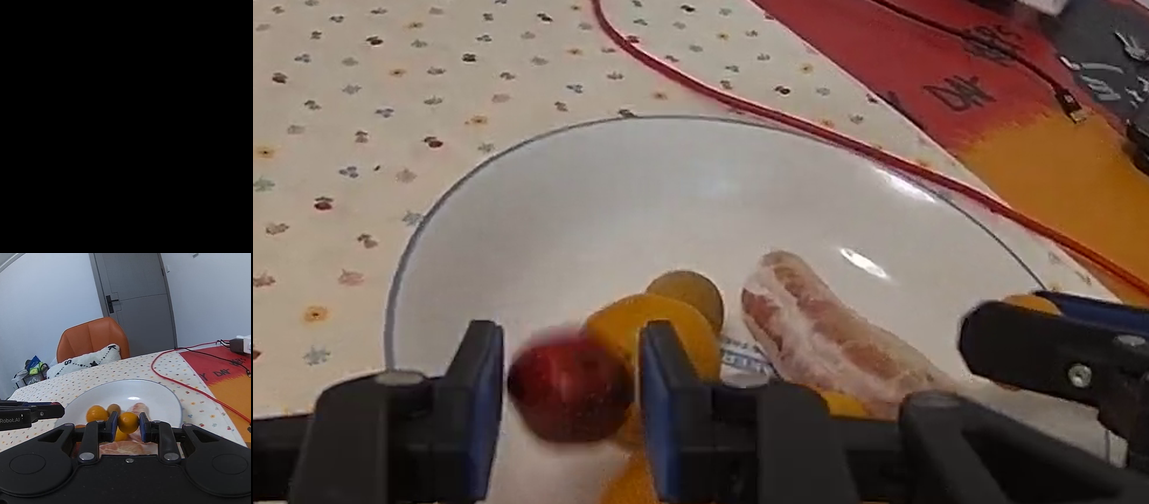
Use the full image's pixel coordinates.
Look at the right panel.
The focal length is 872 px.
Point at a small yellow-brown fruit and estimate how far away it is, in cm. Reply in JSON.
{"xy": [690, 291], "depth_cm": 24.5}
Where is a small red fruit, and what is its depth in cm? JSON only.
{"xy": [571, 384], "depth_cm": 13.7}
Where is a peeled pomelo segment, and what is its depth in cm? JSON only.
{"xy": [833, 338], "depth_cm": 24.8}
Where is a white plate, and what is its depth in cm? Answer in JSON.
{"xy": [588, 174], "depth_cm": 29.1}
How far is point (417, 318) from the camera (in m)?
0.22
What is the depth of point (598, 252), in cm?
28.4
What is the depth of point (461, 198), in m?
0.26
